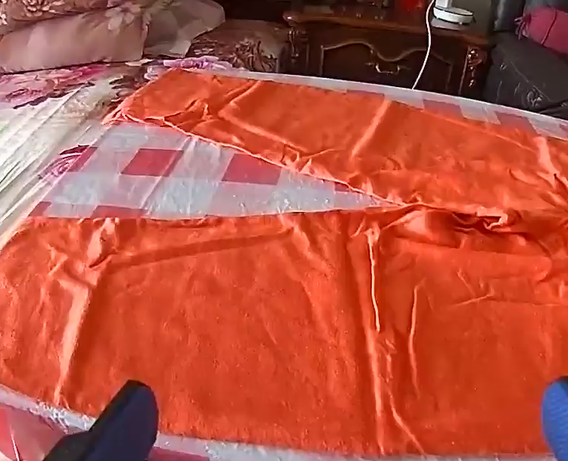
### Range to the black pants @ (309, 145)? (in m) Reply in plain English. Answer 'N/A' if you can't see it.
N/A

